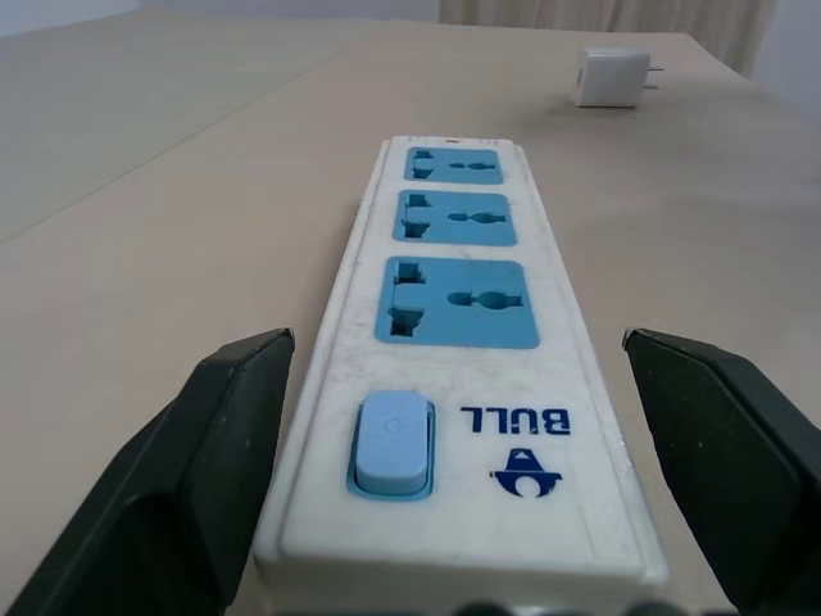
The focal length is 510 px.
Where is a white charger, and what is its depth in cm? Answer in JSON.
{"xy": [615, 77], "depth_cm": 34.2}
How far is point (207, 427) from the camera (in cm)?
6.6
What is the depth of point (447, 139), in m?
0.203
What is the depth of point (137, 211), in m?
0.230
